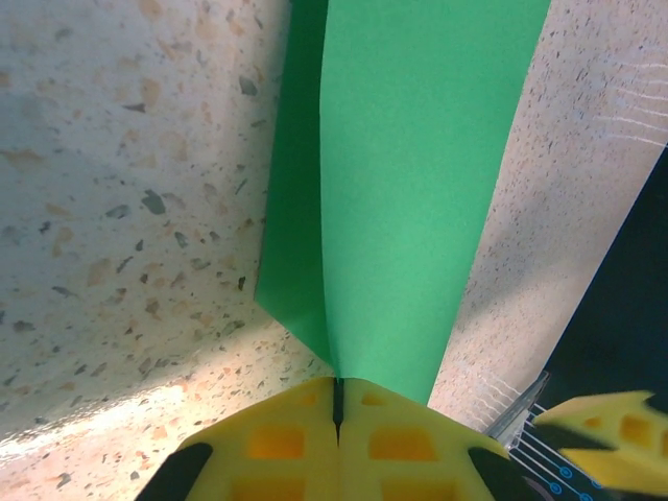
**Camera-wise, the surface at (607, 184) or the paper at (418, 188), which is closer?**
The paper at (418, 188).

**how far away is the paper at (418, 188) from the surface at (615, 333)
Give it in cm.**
62.6 cm.

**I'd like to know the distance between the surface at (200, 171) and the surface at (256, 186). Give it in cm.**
1.3 cm.

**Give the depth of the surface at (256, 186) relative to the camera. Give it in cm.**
8.4 cm.

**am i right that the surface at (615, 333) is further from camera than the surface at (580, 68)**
Yes.

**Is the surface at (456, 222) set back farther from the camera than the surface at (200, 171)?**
Yes.

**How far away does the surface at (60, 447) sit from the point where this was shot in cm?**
7.8 cm.

